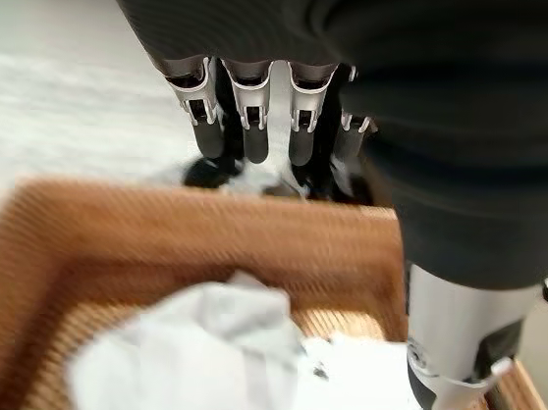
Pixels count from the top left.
Operator: How much distance separates the camera from the spot at pixel <448, 348>?
1: 76 millimeters
2: 44 millimeters
Robot: 1
Operator: How much distance separates the camera from the spot at pixel <159, 239>?
1: 326 millimeters
2: 165 millimeters
Robot: 1
Operator: How much distance separates the camera from the spot at pixel <249, 44>?
1: 156 millimeters
2: 20 millimeters
3: 78 millimeters
4: 39 millimeters
Robot: 3
Operator: How much distance separates the camera from the spot at pixel <463, 328>?
1: 157 millimeters
2: 72 millimeters
Robot: 2
Operator: How much distance separates the camera from the spot at pixel <92, 328>?
1: 584 millimeters
2: 305 millimeters
Robot: 2
Operator: How much distance separates the camera from the spot at pixel <259, 42>?
1: 37 millimeters
2: 77 millimeters
3: 53 millimeters
Robot: 2
Operator: Distance of the spot at pixel <463, 328> relative to the spot at pixel <249, 44>?
1: 85 millimeters
2: 120 millimeters
Robot: 1
